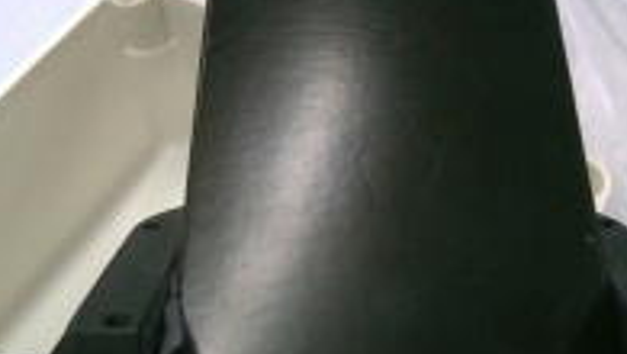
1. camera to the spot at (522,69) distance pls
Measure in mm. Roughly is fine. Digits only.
103
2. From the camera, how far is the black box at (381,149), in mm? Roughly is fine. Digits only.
94
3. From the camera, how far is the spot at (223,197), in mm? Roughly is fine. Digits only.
92
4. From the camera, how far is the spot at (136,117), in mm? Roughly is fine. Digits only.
297
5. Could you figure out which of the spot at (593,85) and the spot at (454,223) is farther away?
spot at (593,85)
